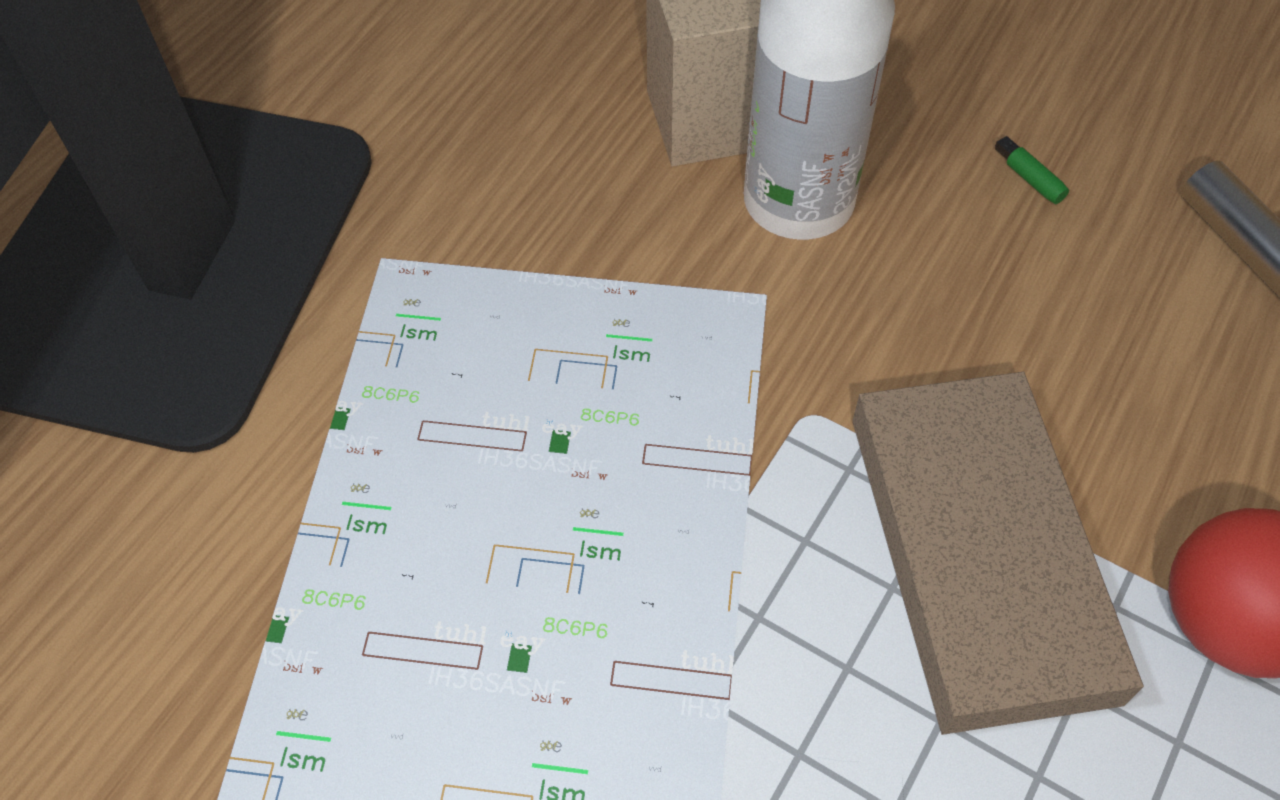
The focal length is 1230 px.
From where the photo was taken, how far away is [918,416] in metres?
0.584

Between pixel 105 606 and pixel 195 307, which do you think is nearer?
pixel 105 606

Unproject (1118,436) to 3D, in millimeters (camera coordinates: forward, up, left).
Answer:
(610, -18, -236)

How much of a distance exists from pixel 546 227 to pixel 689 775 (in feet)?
1.019

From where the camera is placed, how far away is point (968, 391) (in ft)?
1.938

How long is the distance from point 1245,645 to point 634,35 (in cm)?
48.8

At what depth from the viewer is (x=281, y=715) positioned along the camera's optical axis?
538 mm

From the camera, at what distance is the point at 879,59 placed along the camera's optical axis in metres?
0.585

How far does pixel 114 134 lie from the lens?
55.3 cm

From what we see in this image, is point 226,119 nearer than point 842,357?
No

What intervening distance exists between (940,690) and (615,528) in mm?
164

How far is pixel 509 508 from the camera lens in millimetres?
590

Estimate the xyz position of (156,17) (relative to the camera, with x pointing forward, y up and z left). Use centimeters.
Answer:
(77.9, 24.1, 30.5)

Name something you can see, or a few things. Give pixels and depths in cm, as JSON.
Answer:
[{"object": "plug", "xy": [1032, 170], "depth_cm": 68.8}]

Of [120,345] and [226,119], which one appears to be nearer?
[120,345]

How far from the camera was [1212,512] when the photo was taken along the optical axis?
1.927 feet

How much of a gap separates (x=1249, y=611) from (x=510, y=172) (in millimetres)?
439

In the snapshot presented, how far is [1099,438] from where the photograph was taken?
60.9 cm
